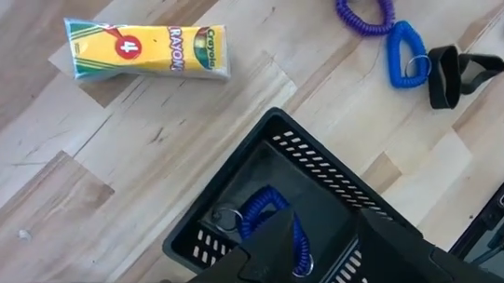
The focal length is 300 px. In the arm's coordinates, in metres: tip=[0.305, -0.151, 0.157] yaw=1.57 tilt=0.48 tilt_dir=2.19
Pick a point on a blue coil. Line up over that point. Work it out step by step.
Blue coil: at (402, 33)
Spot straight below the gripper: (239, 182)
Error right in the picture ≈ 0.140 m
Error up in the picture ≈ 0.127 m
Picture right, in the arm's axes = (cos(yaw), sin(yaw)) = (cos(1.57), sin(1.57)) = (0.001, 1.000)
Picture up, in the arm's axes = (-sin(yaw), cos(yaw)) = (-1.000, 0.001)
Move = error right × picture right + error up × picture up = 0.140 × (0.001, 1.000) + 0.127 × (-1.000, 0.001) = (-0.127, 0.140) m
New position = tip + move = (0.305, -0.151) + (-0.127, 0.140) = (0.178, -0.011) m
Length of the move = √((-0.127)² + 0.140²) = 0.189 m
Lined up already (within 0.02 m)? 0.189 ≥ 0.02, so no
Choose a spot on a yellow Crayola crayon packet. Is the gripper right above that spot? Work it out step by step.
Yellow Crayola crayon packet: at (183, 51)
Spot straight below the gripper: (239, 182)
Error right in the picture ≈ -0.040 m
Error up in the picture ≈ 0.091 m
Picture right, in the arm's axes = (cos(yaw), sin(yaw)) = (cos(1.57), sin(1.57)) = (0.001, 1.000)
Picture up, in the arm's axes = (-sin(yaw), cos(yaw)) = (-1.000, 0.001)
Move = error right × picture right + error up × picture up = -0.040 × (0.001, 1.000) + 0.091 × (-1.000, 0.001) = (-0.091, -0.040) m
New position = tip + move = (0.305, -0.151) + (-0.091, -0.040) = (0.214, -0.191) m
Length of the move = √((-0.091)² + (-0.040)²) = 0.099 m
Lined up (within 0.02 m)? 0.099 ≥ 0.02, so no
